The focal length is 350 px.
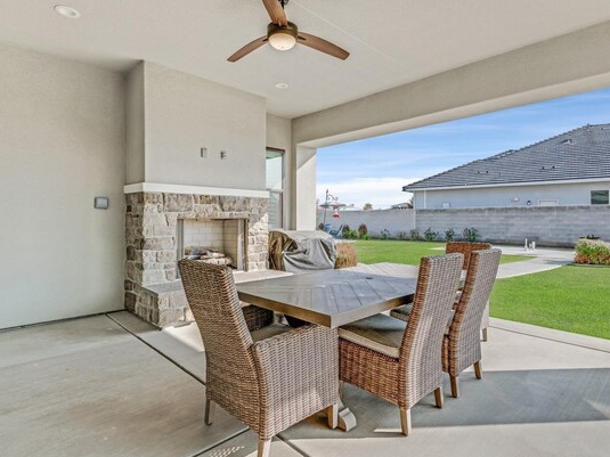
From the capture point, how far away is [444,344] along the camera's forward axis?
2.47 meters

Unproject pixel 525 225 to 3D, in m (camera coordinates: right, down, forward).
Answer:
(7.03, -0.12, 11.16)

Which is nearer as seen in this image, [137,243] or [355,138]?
[137,243]

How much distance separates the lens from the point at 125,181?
483 cm

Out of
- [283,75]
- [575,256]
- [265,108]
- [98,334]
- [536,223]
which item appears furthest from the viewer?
[536,223]

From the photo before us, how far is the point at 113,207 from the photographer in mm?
4752

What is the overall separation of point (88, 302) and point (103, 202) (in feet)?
4.39

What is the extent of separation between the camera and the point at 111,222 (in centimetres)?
474

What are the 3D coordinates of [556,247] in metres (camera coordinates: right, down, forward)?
(7.72, 0.59, 10.71)

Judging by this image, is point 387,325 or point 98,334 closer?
point 387,325

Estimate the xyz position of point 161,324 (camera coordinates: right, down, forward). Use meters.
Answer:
(-1.68, 1.11, 4.06)

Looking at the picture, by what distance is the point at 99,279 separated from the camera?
4.66 m

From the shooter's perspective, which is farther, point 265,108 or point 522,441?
point 265,108

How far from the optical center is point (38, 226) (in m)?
4.17

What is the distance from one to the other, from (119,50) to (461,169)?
14835mm

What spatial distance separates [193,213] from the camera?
192 inches

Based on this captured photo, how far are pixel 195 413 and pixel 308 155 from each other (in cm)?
562

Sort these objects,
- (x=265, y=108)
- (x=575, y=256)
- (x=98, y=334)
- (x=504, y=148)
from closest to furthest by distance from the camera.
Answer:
(x=98, y=334) < (x=265, y=108) < (x=575, y=256) < (x=504, y=148)

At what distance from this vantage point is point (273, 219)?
690cm

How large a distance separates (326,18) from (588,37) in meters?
2.64

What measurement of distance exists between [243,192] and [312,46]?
270 cm

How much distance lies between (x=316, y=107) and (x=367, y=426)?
526 cm

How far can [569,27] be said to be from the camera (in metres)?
3.47
